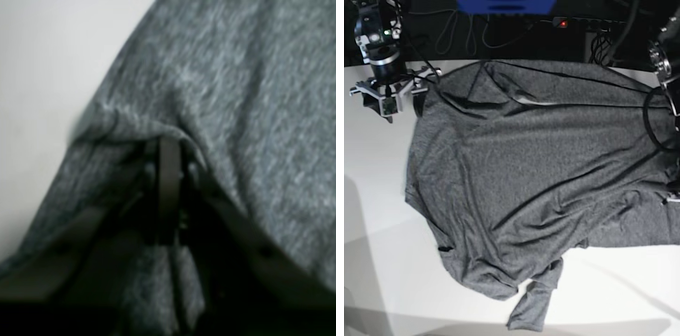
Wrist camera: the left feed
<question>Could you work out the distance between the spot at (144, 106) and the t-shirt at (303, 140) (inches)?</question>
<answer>Roughly 3 in</answer>
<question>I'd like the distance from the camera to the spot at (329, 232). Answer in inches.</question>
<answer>Roughly 5 in</answer>
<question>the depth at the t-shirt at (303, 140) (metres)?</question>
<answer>Roughly 0.14 m</answer>
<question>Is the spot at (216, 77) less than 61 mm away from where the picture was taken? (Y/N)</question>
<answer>N</answer>
